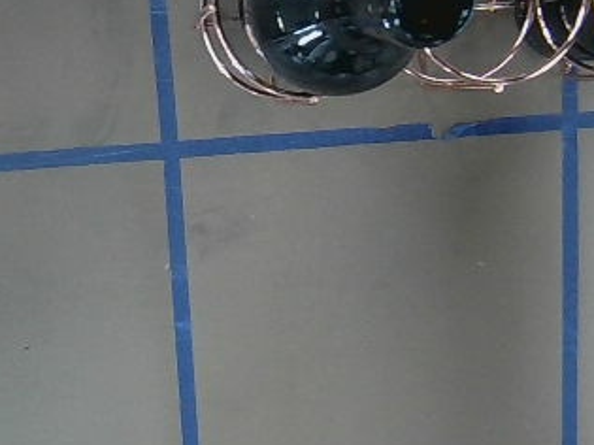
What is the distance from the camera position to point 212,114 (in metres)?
0.503

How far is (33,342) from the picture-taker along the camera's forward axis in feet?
1.640

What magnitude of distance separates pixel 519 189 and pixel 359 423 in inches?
6.75

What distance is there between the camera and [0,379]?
49.9 cm

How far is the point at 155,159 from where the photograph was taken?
0.500m

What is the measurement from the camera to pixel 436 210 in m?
0.536

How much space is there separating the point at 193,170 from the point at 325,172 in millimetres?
78

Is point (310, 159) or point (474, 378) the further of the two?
point (474, 378)

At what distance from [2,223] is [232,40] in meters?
0.167

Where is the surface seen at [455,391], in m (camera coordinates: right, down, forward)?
(0.097, 0.104, 0.554)

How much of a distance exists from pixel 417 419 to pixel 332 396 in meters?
0.056

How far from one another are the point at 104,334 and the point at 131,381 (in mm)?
33

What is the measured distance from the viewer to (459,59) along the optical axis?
1.717 feet

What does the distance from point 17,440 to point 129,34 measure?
0.247 m

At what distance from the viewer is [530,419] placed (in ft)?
1.856

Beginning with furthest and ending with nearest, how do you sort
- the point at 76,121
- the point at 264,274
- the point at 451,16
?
the point at 264,274 > the point at 76,121 > the point at 451,16

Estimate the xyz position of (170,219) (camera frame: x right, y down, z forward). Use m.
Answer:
(-0.073, -0.002, 0.506)

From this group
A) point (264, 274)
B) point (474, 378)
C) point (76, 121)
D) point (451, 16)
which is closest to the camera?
point (451, 16)

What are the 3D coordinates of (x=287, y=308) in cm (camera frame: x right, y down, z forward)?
(-0.6, 5.1, 52.6)

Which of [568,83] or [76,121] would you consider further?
[568,83]

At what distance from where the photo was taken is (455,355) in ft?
1.806

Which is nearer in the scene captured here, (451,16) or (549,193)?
(451,16)

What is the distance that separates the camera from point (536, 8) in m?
0.482
